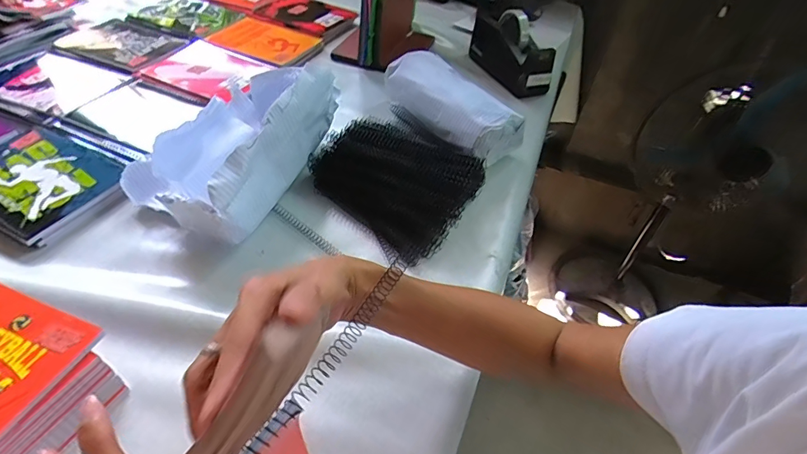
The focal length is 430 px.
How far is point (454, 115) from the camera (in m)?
0.68
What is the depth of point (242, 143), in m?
0.51
